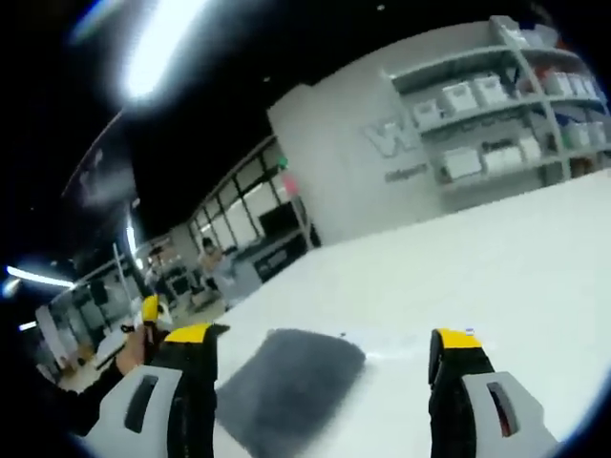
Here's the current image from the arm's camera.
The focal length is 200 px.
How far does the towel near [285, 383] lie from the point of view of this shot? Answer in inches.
About 7.7 inches

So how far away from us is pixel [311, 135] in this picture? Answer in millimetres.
About 2773 millimetres

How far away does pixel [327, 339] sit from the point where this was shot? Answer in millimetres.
About 261 millimetres

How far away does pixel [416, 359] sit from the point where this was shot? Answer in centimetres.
About 20.6 centimetres

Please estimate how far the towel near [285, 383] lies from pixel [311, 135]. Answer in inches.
About 121.7 inches

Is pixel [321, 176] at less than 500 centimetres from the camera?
Yep

